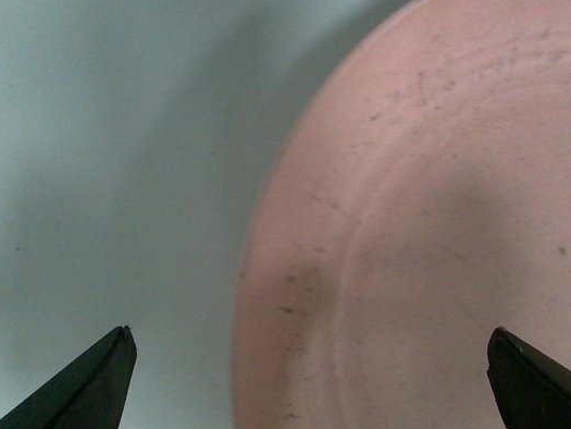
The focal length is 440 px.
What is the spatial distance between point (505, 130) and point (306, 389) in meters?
0.11

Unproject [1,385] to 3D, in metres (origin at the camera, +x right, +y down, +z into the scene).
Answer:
(-0.088, 0.053, 0.126)

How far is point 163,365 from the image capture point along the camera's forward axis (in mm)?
132

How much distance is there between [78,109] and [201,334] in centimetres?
8.3

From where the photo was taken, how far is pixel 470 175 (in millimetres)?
145

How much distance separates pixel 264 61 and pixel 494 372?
0.367 feet

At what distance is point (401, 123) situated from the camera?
14.2 cm

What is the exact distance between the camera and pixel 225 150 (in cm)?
14.1

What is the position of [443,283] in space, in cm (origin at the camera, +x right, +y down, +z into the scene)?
(5.0, 2.2, 14.0)

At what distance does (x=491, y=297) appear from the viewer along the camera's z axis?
0.463 ft

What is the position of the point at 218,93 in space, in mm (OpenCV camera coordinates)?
(-22, -39, 143)

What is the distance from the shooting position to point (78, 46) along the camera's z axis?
14.1 centimetres

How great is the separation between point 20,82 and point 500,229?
163 mm

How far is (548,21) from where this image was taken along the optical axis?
0.15 meters

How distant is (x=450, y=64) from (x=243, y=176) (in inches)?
2.93

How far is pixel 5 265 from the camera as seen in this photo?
0.428 feet

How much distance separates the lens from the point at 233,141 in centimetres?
14.1

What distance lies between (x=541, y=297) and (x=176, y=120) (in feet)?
0.43
